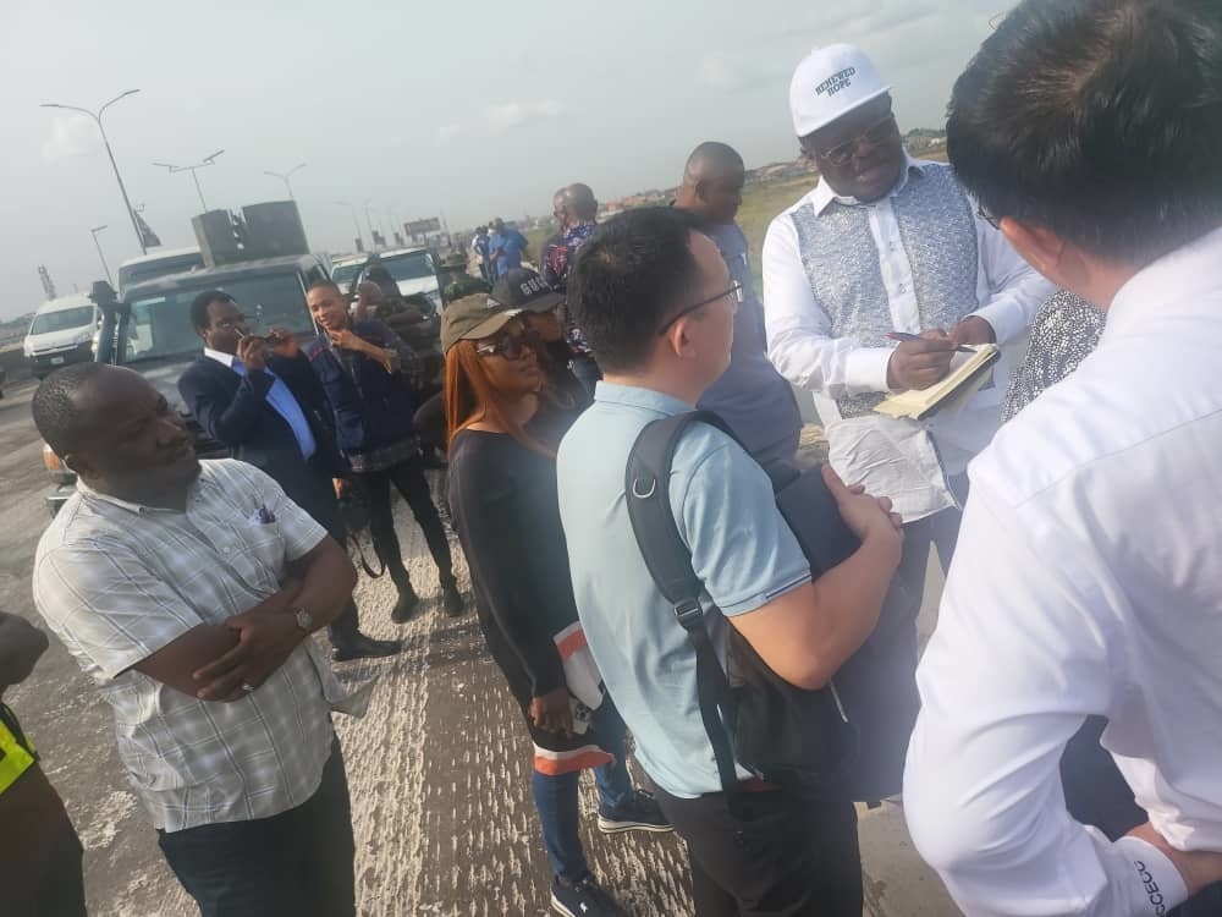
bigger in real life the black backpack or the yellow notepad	The black backpack
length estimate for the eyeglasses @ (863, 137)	0.16 metres
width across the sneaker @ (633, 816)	0.09 metres
